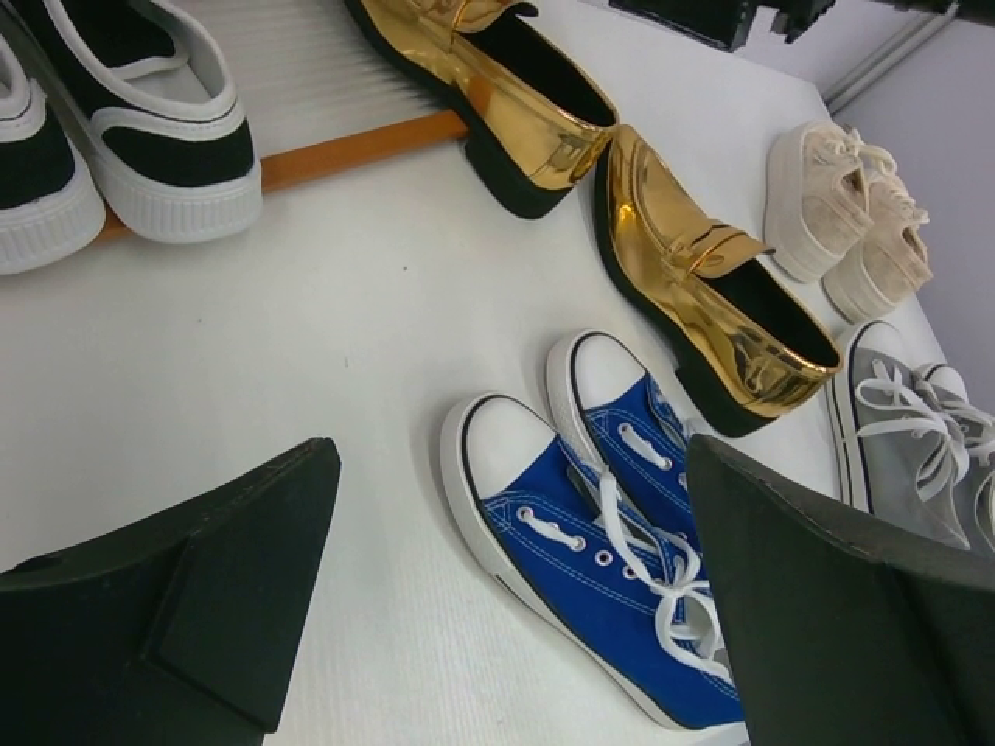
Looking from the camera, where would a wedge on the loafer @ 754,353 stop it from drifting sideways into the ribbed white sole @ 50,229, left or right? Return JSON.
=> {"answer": "left"}
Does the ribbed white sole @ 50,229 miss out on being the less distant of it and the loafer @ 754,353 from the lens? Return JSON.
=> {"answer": "no"}
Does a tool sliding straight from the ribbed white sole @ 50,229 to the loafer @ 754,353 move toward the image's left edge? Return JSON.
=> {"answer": "no"}
